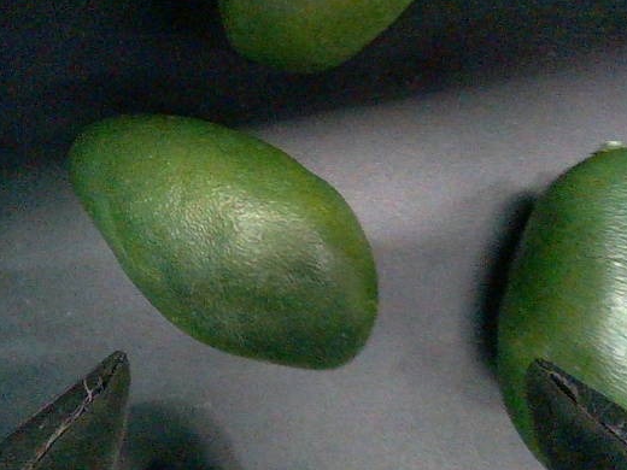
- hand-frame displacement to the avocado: 2.2 cm to the left, then 1.9 cm up, then 2.3 cm forward
